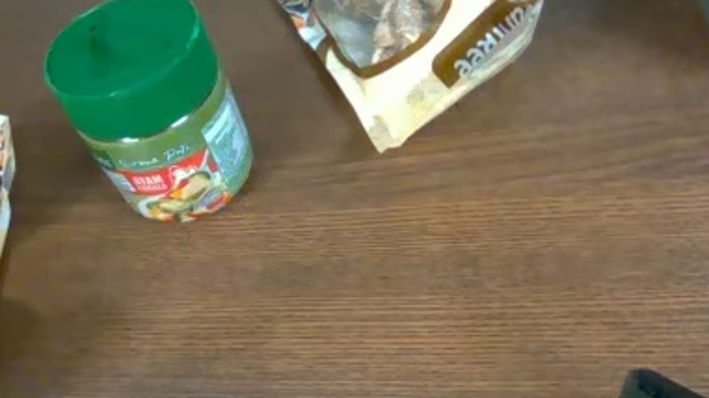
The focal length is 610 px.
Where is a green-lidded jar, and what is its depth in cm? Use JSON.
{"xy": [133, 73], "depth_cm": 22.8}
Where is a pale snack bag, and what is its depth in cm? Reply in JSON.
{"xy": [414, 10], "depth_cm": 29.5}
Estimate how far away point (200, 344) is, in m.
0.245
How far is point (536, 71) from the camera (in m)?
0.301
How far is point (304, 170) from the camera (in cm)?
29.2
